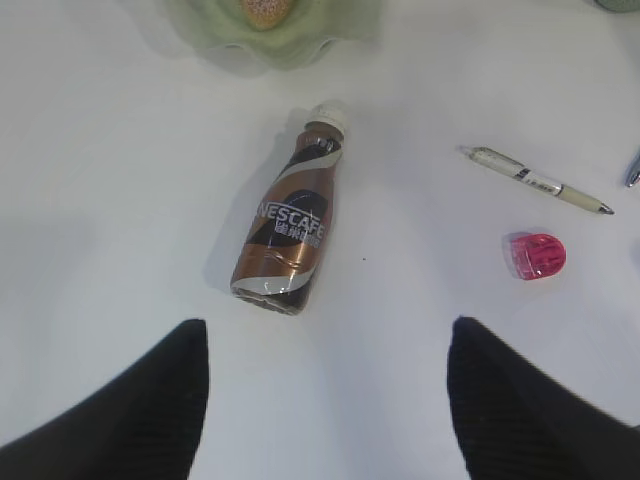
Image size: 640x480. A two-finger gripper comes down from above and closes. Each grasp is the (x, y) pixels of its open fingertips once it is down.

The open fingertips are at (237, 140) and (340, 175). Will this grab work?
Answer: No

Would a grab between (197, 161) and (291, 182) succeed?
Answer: No

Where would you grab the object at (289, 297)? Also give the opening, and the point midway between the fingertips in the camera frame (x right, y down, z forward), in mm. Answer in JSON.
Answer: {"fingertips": [[250, 188], [344, 218]], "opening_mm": 77, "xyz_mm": [-18, -15, 384]}

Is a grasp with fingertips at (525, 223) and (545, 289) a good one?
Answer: Yes

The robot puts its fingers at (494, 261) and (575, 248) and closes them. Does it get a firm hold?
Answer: Yes

